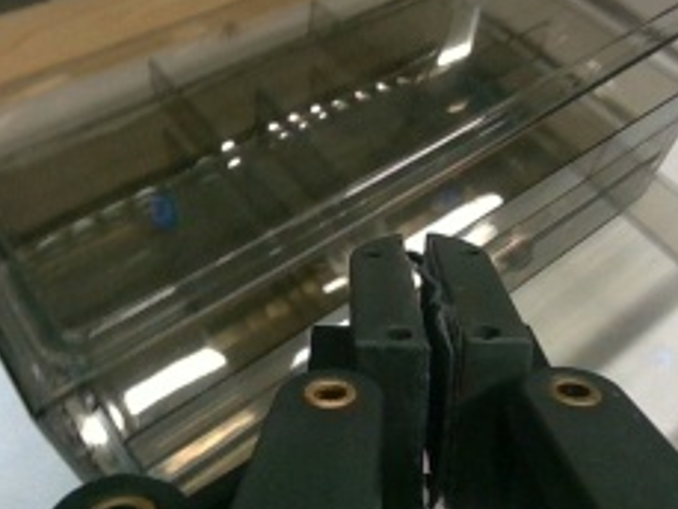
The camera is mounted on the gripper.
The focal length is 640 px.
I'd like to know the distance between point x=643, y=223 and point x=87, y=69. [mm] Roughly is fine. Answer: About 227 millimetres
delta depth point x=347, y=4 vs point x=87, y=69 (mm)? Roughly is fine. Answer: About 51 millimetres
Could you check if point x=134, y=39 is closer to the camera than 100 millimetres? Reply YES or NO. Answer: NO
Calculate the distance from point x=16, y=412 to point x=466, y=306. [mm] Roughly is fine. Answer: About 183 millimetres
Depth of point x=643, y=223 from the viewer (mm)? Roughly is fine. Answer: About 272 millimetres
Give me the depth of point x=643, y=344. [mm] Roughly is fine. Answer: About 238 millimetres
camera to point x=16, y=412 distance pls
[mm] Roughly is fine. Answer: About 213 millimetres
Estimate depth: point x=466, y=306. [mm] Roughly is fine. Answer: About 86 millimetres
